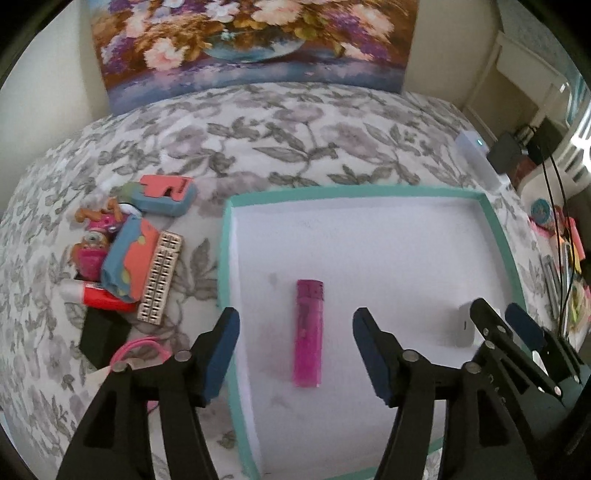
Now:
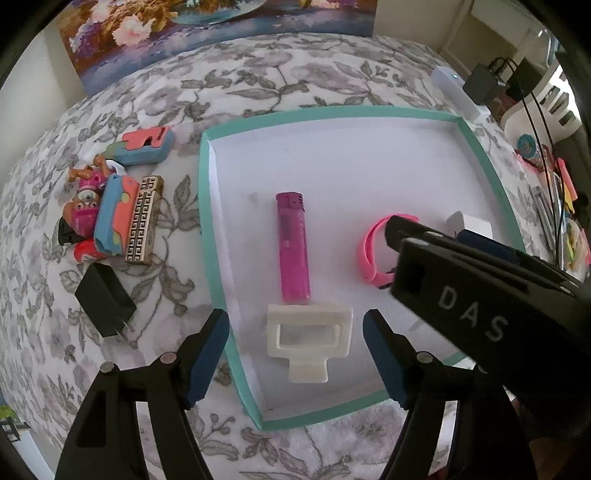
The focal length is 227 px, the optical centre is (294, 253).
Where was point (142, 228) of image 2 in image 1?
[160, 290]
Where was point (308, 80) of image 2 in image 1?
[338, 144]
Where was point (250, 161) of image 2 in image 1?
[273, 237]
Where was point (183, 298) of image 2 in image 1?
hidden
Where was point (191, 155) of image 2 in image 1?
[212, 217]
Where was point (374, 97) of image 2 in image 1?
[401, 168]
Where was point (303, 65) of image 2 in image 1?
[333, 125]
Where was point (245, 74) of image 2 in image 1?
[274, 128]
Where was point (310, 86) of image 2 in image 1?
[339, 152]
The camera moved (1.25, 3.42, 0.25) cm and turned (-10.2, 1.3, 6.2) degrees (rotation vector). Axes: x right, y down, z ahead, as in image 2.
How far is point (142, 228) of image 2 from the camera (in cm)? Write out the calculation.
Same point in image 1: (160, 290)
Lens distortion: too large to triangulate
Estimated depth ≈ 15.6 cm
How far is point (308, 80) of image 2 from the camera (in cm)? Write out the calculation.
Same point in image 1: (338, 144)
Lens distortion: too large to triangulate
Estimated depth ≈ 21.8 cm
